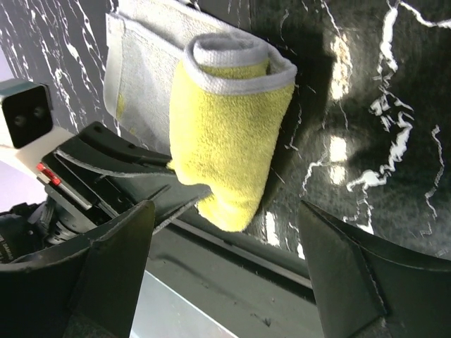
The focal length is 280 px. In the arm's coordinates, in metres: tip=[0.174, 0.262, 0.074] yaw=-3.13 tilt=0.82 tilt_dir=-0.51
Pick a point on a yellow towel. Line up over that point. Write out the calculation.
Yellow towel: at (234, 82)
Going straight down, the gripper lands at: (288, 168)
Gap right in the image ≈ -0.005 m
Gap up in the image ≈ 0.063 m
Image right, in the arm's axes = (cos(yaw), sin(yaw)) = (cos(-3.13), sin(-3.13)) = (-1.000, -0.012)
Image up, in the arm's axes = (-sin(yaw), cos(yaw)) = (0.012, -1.000)
Move = gap right × image right + gap up × image up = -0.005 × (-1.000, -0.012) + 0.063 × (0.012, -1.000) = (0.006, -0.063) m
Goal = tip + move = (0.174, 0.262) + (0.006, -0.063) = (0.180, 0.199) m
Distance to move = √(0.006² + (-0.063)²) = 0.063 m
Lined up already (within 0.02 m)? 0.063 ≥ 0.02, so no
